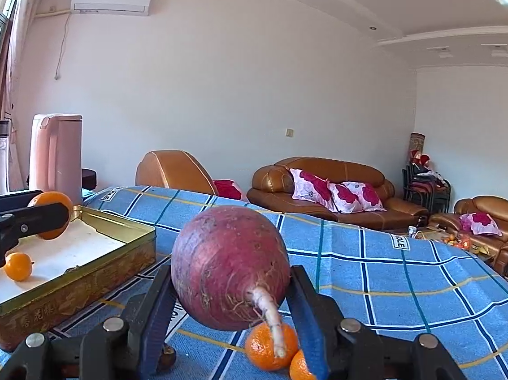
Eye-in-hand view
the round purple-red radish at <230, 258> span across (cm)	4
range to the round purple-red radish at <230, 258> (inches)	4
